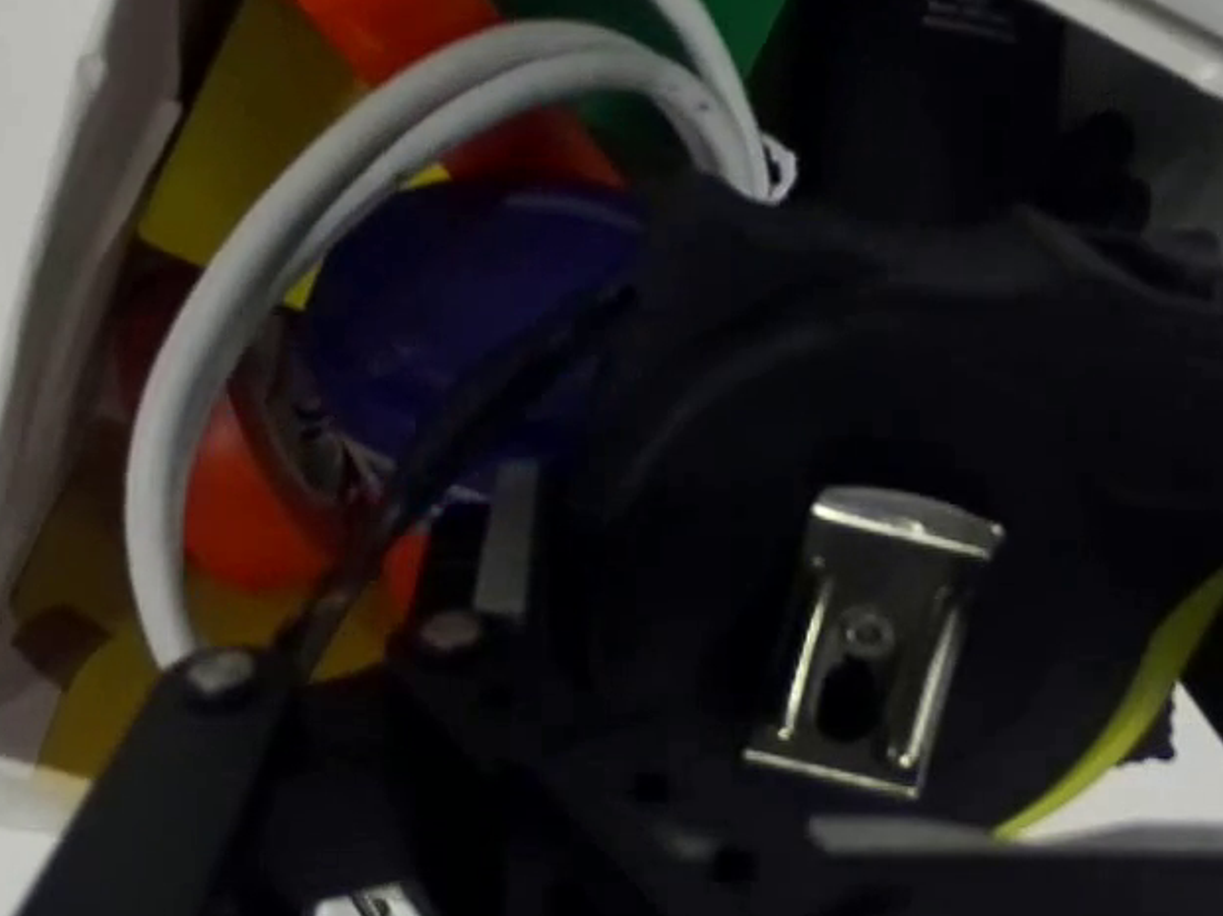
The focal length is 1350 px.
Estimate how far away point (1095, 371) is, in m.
0.133
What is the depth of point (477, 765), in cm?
10.0
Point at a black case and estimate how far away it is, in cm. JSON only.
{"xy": [1097, 430], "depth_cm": 13.5}
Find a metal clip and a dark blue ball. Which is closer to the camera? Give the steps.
Metal clip: pixel (901, 542), depth ≈ 13.5 cm
Dark blue ball: pixel (448, 304), depth ≈ 19.7 cm
Depths: 13.5 < 19.7
Closer: metal clip
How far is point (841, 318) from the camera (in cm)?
13.2
